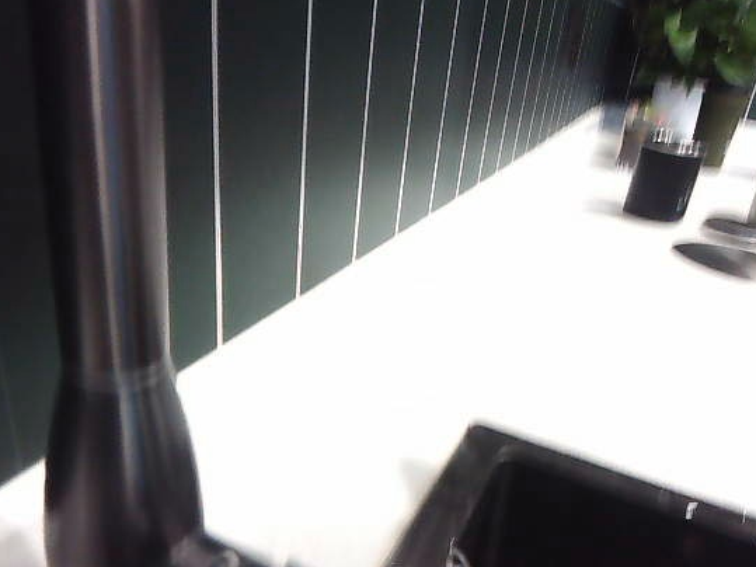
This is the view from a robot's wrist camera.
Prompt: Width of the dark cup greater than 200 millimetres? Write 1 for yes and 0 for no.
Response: 0

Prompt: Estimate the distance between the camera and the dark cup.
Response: Estimated at 839 millimetres.

